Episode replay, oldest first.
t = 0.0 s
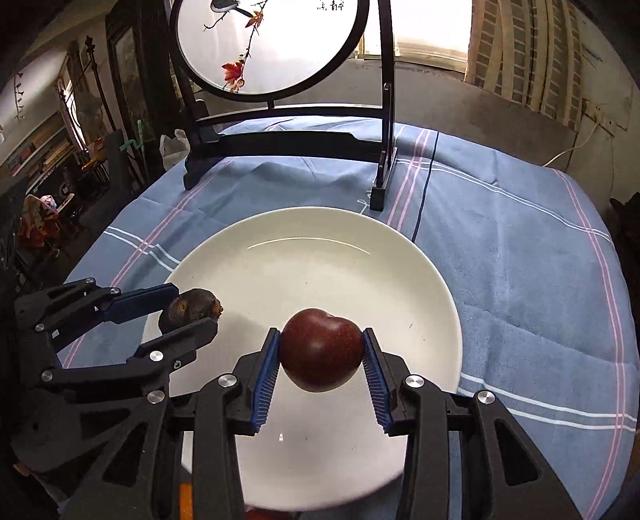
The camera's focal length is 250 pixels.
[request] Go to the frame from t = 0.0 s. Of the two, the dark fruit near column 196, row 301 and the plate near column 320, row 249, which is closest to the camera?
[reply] dark fruit
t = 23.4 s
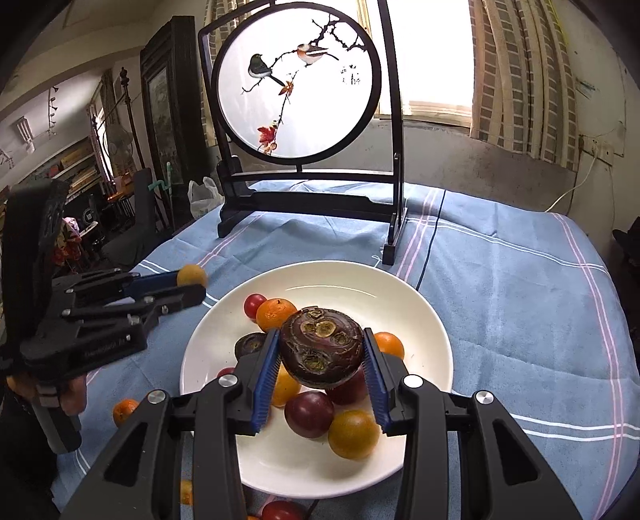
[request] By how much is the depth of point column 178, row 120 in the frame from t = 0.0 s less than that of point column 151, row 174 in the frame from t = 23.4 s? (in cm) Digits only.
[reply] 40.8
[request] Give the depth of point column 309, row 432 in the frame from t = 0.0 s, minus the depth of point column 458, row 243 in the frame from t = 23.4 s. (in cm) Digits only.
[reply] -21.3
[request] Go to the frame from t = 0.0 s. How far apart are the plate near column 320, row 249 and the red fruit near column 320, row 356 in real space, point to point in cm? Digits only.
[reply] 14.6
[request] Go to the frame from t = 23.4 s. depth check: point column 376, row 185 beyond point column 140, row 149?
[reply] No.
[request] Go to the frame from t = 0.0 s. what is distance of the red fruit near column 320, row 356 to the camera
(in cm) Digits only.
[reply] 10.1
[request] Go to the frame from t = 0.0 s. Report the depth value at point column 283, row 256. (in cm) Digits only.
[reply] 23.9
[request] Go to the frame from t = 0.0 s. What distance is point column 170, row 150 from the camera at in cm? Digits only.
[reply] 94.7
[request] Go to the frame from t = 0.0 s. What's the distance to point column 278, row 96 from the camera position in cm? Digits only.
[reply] 27.7
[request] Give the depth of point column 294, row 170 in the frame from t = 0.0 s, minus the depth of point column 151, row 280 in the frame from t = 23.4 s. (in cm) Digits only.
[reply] 19.9
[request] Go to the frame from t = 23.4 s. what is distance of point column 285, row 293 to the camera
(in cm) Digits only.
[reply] 29.7
